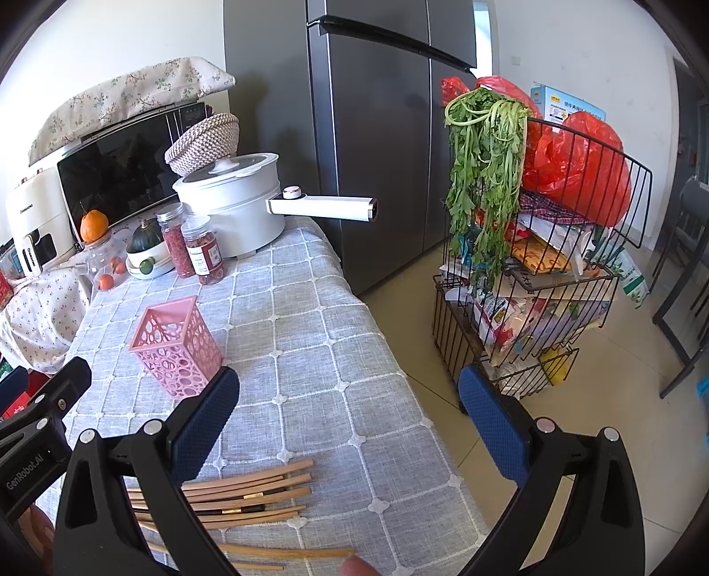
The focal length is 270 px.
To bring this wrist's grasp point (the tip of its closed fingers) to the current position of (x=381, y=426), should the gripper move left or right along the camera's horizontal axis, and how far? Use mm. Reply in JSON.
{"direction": "right", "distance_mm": 32}

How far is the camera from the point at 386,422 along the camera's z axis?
25.6cm

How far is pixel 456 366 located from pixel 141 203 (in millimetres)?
902

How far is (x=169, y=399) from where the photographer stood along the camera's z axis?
281 mm

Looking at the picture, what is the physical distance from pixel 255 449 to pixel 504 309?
386 millimetres

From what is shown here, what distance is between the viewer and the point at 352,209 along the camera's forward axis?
0.463 m

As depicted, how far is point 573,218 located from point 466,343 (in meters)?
0.303

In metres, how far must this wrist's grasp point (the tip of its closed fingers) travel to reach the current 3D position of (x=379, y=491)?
0.159

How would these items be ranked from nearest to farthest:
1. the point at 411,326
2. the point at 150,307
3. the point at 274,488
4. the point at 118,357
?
1. the point at 274,488
2. the point at 150,307
3. the point at 118,357
4. the point at 411,326

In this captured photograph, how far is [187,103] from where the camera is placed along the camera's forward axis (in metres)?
0.501

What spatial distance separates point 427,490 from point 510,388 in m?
0.392

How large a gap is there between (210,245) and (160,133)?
41.9cm

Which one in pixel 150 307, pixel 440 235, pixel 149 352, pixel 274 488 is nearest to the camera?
pixel 274 488

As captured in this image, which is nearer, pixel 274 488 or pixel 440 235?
pixel 274 488

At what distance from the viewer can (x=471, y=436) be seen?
52.2 cm

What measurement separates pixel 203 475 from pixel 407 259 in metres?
0.923

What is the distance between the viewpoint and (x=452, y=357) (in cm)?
57.8

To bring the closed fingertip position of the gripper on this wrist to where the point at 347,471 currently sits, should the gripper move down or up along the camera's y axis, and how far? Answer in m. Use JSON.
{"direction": "down", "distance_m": 0.130}

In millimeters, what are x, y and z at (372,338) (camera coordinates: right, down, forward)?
(29, 60, 354)

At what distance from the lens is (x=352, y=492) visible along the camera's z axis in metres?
0.199

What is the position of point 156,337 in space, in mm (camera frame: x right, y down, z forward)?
(-238, 54, 272)

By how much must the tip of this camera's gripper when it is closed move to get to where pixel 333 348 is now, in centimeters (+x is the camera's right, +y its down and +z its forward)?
(-2.2, 3.4, 21.5)

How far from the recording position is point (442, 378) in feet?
2.140

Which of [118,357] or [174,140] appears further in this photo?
[174,140]

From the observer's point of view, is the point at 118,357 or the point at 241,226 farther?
the point at 241,226

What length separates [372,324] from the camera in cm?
38.2

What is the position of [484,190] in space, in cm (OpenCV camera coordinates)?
(15.3, -11.7, 26.8)
